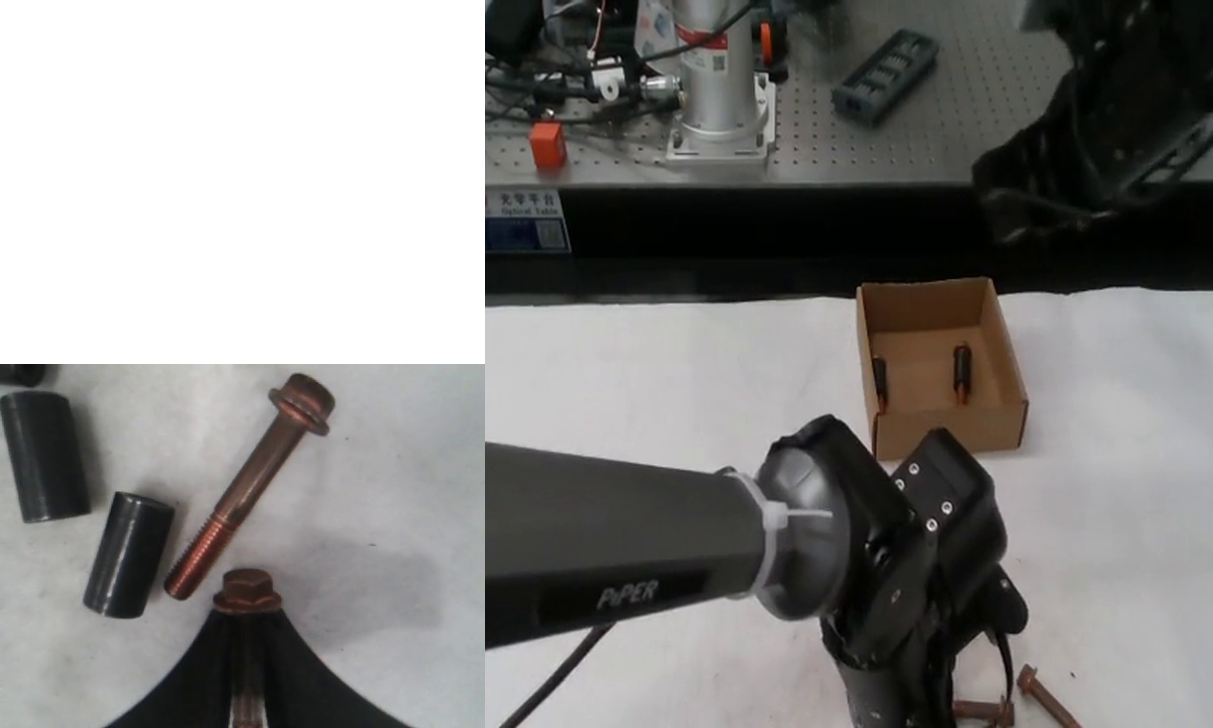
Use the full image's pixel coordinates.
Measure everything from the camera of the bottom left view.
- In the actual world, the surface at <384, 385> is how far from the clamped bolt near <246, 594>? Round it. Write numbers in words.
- Seven centimetres
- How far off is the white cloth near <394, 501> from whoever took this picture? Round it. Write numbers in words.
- Eleven centimetres
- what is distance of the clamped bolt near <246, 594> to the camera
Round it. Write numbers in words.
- Eleven centimetres
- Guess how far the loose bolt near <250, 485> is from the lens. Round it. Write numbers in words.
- Ten centimetres
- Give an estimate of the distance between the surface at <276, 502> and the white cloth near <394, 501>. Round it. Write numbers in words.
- Four centimetres
